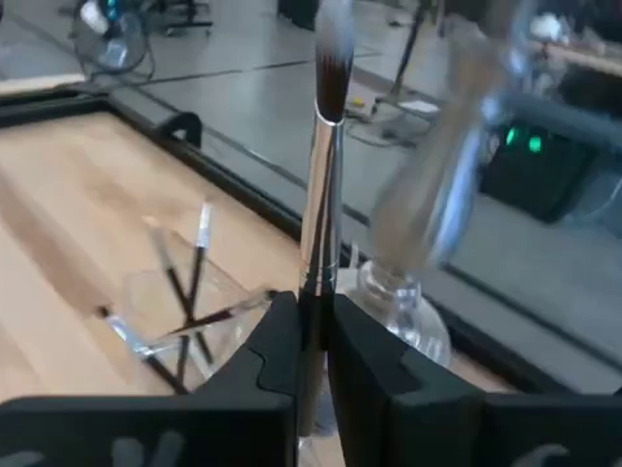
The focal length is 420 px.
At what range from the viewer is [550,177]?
2.505m

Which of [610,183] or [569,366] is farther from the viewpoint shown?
[610,183]

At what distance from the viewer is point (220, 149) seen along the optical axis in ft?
8.218

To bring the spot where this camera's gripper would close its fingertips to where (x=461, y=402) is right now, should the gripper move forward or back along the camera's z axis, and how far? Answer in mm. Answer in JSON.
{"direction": "back", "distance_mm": 67}

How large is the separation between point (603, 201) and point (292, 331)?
10.219ft

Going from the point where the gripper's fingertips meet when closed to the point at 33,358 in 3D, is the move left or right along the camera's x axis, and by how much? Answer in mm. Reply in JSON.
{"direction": "left", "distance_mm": 198}

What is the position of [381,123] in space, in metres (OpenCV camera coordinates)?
(0.546, -0.864, 3.374)

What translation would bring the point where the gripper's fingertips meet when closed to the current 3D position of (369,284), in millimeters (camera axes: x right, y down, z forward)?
(41, 18, 193)

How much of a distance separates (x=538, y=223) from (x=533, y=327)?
3.223 ft

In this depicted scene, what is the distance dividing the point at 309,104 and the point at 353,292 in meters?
3.319

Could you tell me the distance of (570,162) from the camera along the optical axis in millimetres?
2421

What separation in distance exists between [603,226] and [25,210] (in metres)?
3.097

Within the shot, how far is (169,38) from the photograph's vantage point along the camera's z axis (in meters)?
4.111

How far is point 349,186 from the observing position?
247.9cm

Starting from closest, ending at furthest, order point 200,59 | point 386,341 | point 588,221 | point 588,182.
point 386,341 → point 588,182 → point 588,221 → point 200,59

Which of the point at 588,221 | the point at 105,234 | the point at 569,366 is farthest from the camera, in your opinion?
the point at 588,221

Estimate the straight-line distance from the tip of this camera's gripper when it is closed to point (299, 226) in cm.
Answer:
34.5

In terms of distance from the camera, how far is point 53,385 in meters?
0.267

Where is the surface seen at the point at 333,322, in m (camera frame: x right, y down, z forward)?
(0.005, 0.019, 0.089)

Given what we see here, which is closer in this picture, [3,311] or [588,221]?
[3,311]

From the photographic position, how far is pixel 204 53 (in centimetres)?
392.3

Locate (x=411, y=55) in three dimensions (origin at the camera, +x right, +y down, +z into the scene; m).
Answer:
(0.815, -1.467, 3.532)

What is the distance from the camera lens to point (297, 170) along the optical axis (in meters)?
2.496

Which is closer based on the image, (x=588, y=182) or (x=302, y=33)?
(x=588, y=182)

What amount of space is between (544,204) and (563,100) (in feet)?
2.140

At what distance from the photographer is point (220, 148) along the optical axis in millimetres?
2521

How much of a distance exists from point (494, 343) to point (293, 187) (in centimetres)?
199.0
